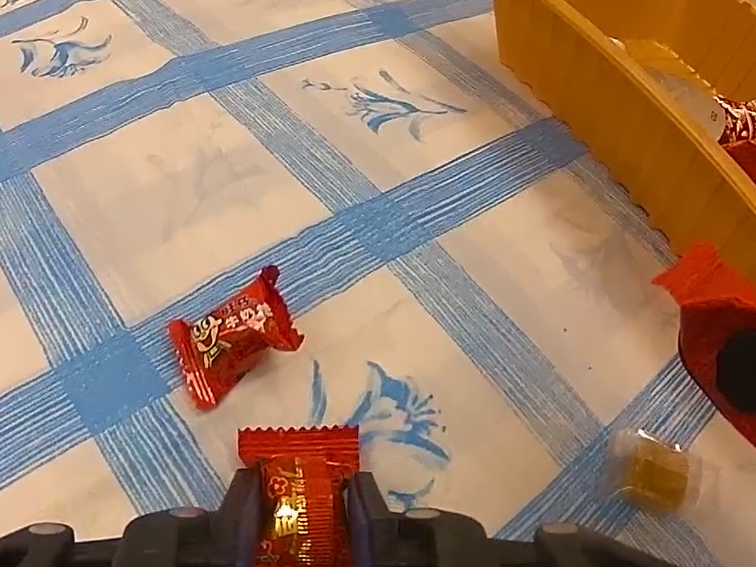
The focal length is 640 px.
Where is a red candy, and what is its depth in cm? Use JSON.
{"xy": [217, 350], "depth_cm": 18.0}
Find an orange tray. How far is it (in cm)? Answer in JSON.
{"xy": [568, 23], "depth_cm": 22.1}
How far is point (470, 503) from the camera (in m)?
0.177
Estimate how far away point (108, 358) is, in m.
0.191
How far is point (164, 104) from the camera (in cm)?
25.8
